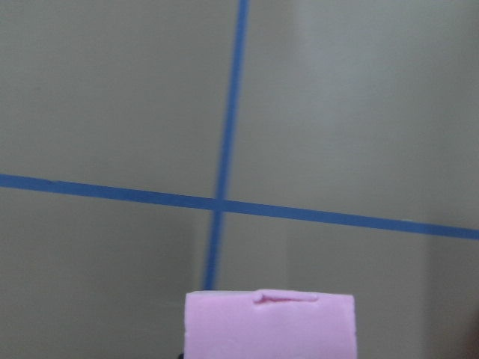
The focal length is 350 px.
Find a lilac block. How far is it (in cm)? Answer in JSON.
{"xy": [265, 323], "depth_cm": 13.8}
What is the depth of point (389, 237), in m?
0.29
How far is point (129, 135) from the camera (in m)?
0.28
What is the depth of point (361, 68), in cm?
33.9
